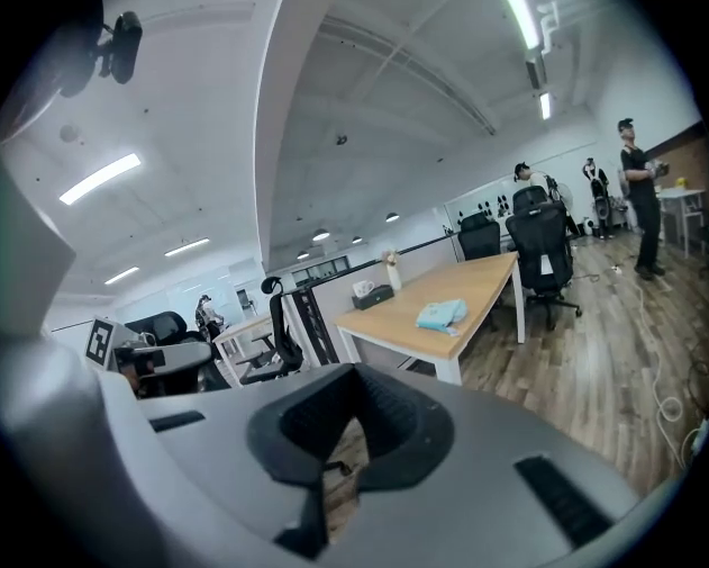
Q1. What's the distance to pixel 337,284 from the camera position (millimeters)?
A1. 1097 mm

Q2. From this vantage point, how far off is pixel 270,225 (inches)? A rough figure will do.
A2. 101 in

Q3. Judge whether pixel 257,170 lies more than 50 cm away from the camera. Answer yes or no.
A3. Yes

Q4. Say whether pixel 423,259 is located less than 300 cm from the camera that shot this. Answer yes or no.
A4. Yes

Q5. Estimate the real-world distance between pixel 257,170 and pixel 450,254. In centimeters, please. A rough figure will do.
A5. 217 cm

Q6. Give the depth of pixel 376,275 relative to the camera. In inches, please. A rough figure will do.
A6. 49 in

